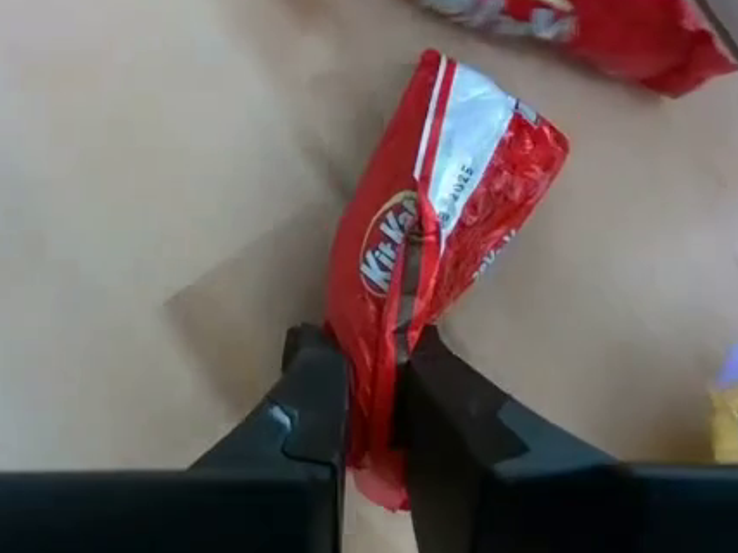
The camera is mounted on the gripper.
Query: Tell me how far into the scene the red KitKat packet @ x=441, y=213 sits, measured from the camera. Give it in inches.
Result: 3.8 inches
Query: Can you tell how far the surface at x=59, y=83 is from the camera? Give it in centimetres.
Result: 11.3 centimetres
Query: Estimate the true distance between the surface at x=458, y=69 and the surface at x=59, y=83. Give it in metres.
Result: 0.082 metres
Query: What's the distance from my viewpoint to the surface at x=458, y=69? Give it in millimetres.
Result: 104 millimetres
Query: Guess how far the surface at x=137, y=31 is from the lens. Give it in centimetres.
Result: 11.6 centimetres
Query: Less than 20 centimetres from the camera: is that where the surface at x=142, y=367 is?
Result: yep
